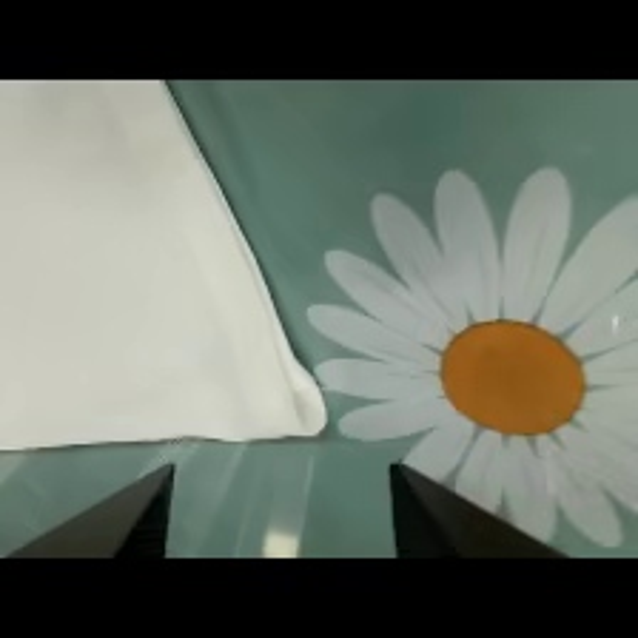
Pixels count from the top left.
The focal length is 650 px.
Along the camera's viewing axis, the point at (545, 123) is 6.0 inches out.
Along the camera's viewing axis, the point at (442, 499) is 6.5 inches out.
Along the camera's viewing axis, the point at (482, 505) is 8.7 inches out.
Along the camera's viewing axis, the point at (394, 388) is 8.2 inches out.
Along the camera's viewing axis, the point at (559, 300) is 6.7 inches out.
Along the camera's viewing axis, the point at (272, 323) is 8.3 inches out.
